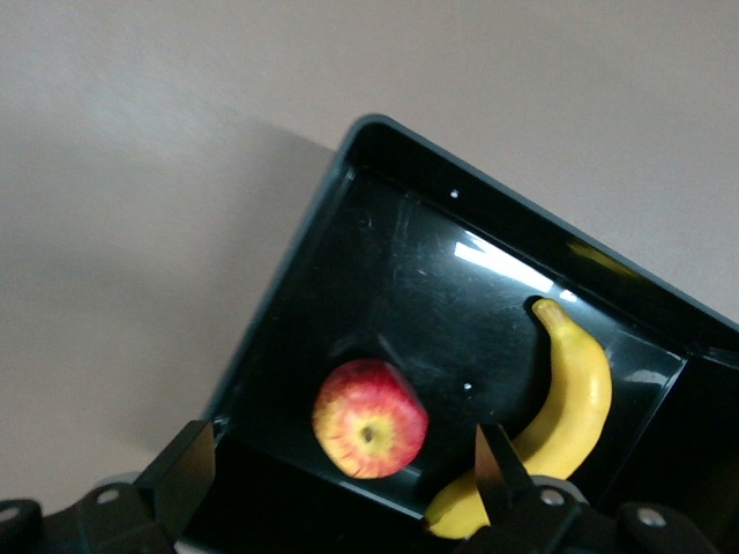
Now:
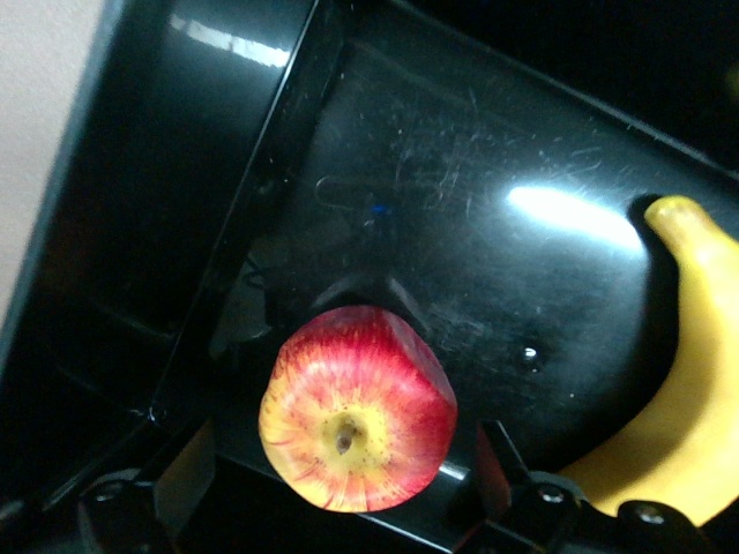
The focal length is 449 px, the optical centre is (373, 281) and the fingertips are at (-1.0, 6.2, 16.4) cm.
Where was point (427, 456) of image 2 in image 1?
[412, 444]
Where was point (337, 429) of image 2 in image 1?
[365, 430]
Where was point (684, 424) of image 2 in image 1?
[550, 428]
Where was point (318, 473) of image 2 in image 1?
[354, 454]
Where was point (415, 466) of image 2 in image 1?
[405, 450]
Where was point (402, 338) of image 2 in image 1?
[399, 379]
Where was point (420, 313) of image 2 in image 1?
[402, 362]
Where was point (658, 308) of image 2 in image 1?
[540, 361]
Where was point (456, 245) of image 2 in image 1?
[425, 321]
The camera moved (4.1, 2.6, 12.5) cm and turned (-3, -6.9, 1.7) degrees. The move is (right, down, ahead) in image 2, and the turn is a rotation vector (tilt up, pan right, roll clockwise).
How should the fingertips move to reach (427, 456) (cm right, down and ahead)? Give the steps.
Same point in image 1: (412, 444)
Lens distortion: small
Corrected for the turn = (412, 444) rotated by (3, 6.9, -1.7) degrees = (471, 419)
Parallax in x = 471 - 427 = 44 px
Pixels from centre = 471 - 373 = 98 px
Depth = (focal length * move right - pixels from centre * move ahead) / parallax = (449 * 4.1 - 98 * 12.5) / 44 = (1840.9 - 1225) / 44 = 615.9 / 44 = 14.0 cm
Right of the camera = (x - centre x) * depth / focal length = (427 - 373) * 14.0 / 449 = 1.7 cm
Down from the camera = (y - centre y) * depth / focal length = (456 - 281) * 14.0 / 449 = 5.5 cm
Offset = (right, down, depth) - fingertips = (1.7, 5.5, 14.0) - (-1.0, 6.2, 16.4) = (2.7, -0.7, -2.4) cm
Between the fingers? maybe
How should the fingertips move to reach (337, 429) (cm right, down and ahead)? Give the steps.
Same point in image 1: (365, 430)
Lens distortion: small
Corrected for the turn = (365, 430) rotated by (3, 6.9, -1.7) degrees = (423, 404)
Parallax in x = 423 - 337 = 86 px
Pixels from centre = 423 - 373 = 50 px
Depth = (focal length * move right - pixels from centre * move ahead) / parallax = (449 * 4.1 - 50 * 12.5) / 86 = (1840.9 - 625) / 86 = 1215.9 / 86 = 14.1 cm
Right of the camera = (x - centre x) * depth / focal length = (337 - 373) * 14.1 / 449 = -1.1 cm
Down from the camera = (y - centre y) * depth / focal length = (429 - 281) * 14.1 / 449 = 4.6 cm
Offset = (right, down, depth) - fingertips = (-1.1, 4.6, 14.1) - (-1.0, 6.2, 16.4) = (-0.1, -1.6, -2.3) cm
Between the fingers? maybe
